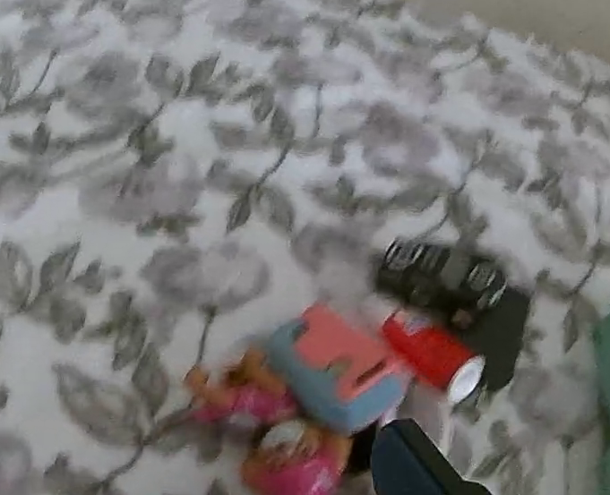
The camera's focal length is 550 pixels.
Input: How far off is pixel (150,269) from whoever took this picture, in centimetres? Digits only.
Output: 29.5
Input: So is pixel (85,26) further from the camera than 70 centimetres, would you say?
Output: No
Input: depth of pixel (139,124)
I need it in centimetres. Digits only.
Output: 35.5
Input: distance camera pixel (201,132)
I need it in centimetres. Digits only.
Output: 35.6
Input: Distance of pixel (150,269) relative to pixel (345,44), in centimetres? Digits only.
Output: 25.0
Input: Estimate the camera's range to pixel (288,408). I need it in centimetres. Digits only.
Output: 24.0
